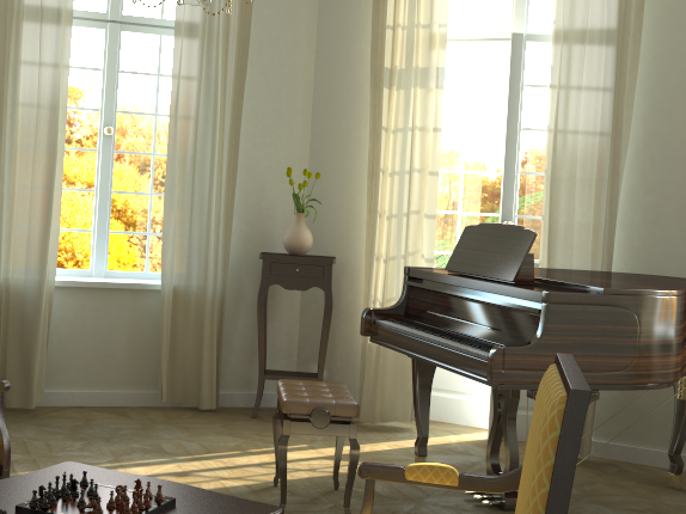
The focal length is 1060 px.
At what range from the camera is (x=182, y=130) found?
7223 mm

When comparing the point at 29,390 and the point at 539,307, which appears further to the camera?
the point at 29,390

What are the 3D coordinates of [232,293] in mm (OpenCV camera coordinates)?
(-791, 260, 7559)

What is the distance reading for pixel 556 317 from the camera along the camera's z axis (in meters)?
4.78

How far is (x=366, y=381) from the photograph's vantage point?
24.0ft

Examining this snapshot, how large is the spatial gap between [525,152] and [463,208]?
67cm

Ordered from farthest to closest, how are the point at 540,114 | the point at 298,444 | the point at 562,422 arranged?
1. the point at 540,114
2. the point at 298,444
3. the point at 562,422

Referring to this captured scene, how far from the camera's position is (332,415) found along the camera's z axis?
5.04m

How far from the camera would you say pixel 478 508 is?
217 inches

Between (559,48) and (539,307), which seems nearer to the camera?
(539,307)

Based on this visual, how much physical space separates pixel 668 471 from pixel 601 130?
2.05m

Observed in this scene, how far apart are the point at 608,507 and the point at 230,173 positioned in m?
3.29

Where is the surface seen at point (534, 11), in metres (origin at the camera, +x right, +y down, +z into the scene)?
(1.31, -1.69, 7.34)

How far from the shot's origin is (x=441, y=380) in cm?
765

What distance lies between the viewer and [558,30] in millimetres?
6792

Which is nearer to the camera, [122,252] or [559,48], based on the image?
[559,48]

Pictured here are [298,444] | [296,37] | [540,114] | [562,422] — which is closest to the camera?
[562,422]

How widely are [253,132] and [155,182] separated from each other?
2.65 feet

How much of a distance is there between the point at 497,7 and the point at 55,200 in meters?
3.33

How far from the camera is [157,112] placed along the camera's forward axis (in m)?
7.58

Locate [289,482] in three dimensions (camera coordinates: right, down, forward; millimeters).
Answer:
(-287, 1192, 5698)

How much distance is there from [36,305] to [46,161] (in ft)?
3.09

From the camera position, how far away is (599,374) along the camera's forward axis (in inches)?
192
